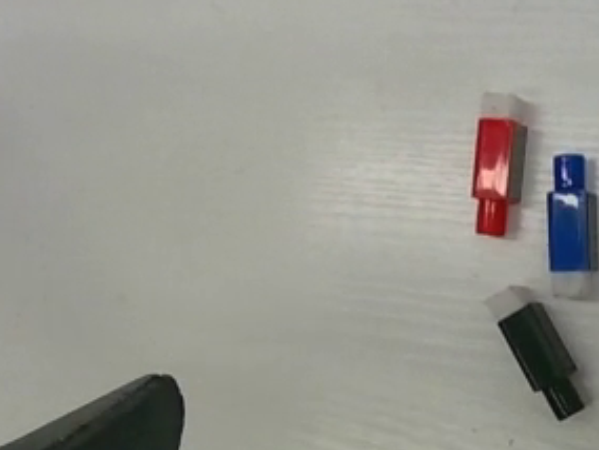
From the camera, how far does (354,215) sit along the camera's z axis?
26.9 cm

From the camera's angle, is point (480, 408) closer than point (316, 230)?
Yes

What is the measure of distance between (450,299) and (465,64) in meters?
0.072

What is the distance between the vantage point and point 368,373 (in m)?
0.263

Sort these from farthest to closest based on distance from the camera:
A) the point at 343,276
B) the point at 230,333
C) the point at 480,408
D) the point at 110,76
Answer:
1. the point at 110,76
2. the point at 230,333
3. the point at 343,276
4. the point at 480,408

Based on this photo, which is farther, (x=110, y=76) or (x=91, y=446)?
(x=110, y=76)

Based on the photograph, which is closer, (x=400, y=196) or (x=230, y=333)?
(x=400, y=196)

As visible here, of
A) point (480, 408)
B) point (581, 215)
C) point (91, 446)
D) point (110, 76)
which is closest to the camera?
point (91, 446)

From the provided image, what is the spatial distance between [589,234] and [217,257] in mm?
134

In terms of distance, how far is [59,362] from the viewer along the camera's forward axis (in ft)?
1.110

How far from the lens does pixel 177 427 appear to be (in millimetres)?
152

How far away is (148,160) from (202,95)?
33 mm

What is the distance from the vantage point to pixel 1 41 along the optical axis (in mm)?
367

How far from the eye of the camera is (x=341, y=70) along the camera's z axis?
27.6 cm

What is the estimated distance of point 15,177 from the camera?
0.358 meters

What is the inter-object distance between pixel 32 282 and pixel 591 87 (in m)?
0.231

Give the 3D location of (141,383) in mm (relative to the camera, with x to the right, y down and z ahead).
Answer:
(-25, 26, 140)

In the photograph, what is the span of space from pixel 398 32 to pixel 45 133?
0.157 m

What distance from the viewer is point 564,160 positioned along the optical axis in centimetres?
22.3

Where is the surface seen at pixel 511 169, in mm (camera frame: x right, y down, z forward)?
(60, -16, 232)

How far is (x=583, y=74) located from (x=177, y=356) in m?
0.171

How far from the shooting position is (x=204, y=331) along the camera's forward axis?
0.985 feet

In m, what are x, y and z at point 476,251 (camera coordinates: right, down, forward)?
(0.053, 0.008, 0.245)
